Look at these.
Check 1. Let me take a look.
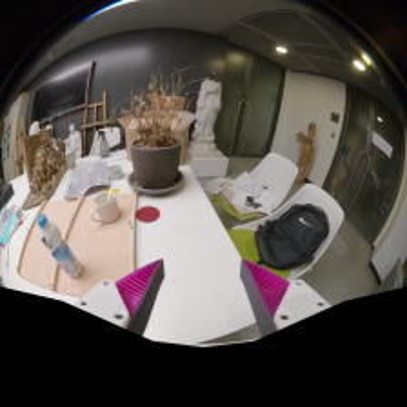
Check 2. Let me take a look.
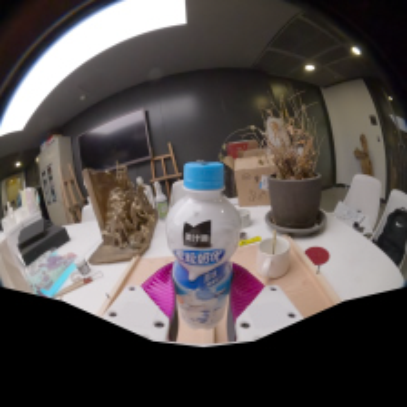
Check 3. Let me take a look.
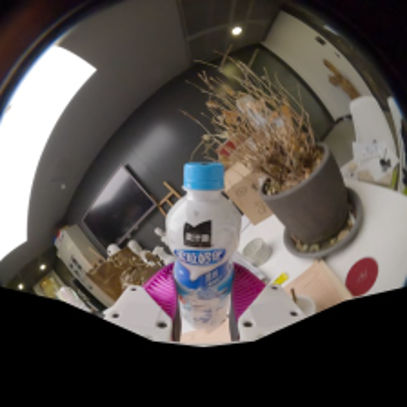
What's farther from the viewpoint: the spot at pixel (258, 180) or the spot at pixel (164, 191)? spot at pixel (164, 191)
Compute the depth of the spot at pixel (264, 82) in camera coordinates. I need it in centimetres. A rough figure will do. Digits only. 231
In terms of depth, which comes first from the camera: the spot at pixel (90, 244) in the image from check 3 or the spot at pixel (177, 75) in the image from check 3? spot at pixel (177, 75) in the image from check 3
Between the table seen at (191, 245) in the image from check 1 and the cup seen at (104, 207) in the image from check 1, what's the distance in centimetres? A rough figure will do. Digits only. 31
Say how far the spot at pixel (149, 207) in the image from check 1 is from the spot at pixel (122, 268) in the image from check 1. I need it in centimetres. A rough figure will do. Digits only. 27
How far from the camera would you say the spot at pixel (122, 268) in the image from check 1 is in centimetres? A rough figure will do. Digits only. 37
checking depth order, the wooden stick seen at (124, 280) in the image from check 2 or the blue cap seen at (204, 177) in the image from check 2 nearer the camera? blue cap
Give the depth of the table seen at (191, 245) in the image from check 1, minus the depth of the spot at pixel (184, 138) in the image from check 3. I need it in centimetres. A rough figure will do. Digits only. -185
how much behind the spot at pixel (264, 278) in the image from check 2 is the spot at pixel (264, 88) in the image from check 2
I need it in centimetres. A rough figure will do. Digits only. 190
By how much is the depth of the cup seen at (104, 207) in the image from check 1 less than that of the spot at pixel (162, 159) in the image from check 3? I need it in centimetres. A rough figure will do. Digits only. 193
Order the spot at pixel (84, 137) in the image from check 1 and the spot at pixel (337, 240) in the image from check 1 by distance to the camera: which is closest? spot at pixel (337, 240) in the image from check 1
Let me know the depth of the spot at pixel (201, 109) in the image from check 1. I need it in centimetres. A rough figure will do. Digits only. 209
